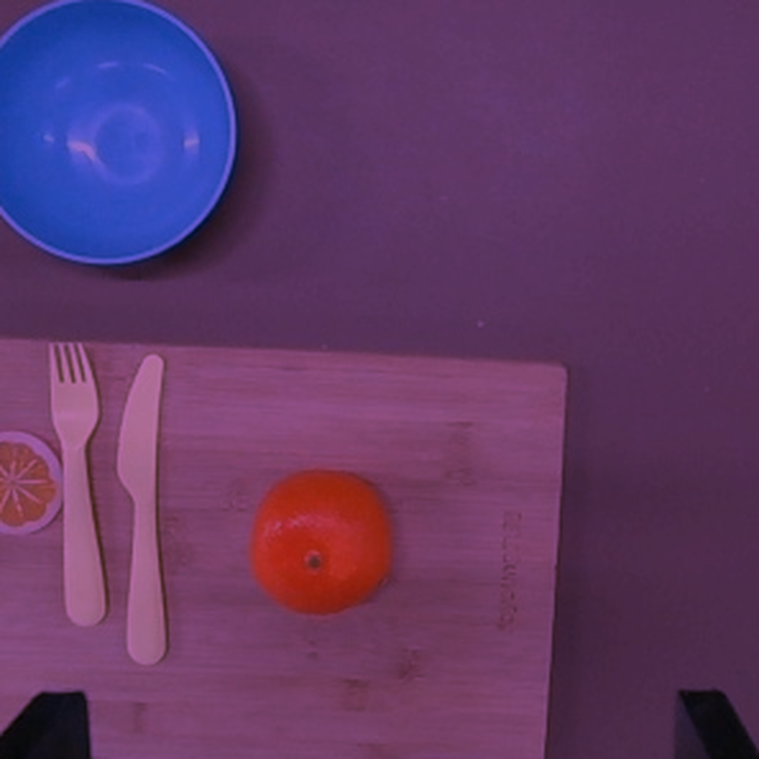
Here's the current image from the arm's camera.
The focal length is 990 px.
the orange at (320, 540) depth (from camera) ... 49.6 centimeters
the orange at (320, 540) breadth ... 7.2 centimeters
